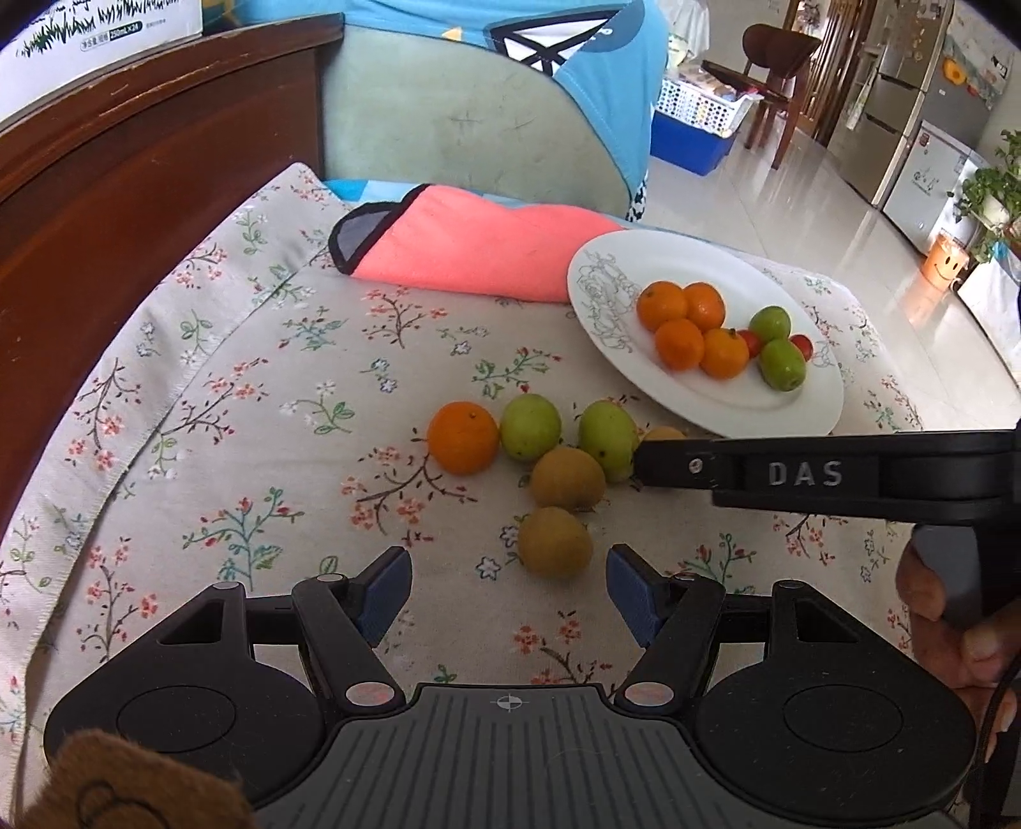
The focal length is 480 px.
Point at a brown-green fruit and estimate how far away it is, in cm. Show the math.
Position in the image: (568, 479)
Opposite edges: (531, 473), (605, 483)
Apparent size = sqrt((605 - 531)^2 + (483 - 473)^2) = 75 px
Physical size ≈ 3.1 cm
Distance = focal length * physical size / apparent size = 480 * 3.1 / 75 = 19.8 cm
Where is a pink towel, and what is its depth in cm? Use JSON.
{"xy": [441, 237], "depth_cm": 28.8}
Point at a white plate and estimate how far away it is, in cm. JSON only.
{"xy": [607, 275], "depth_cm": 29.7}
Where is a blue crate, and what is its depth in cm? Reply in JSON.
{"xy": [682, 145], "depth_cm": 143.7}
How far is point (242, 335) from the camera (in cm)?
25.3
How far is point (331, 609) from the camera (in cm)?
8.6
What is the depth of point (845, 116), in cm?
226.9
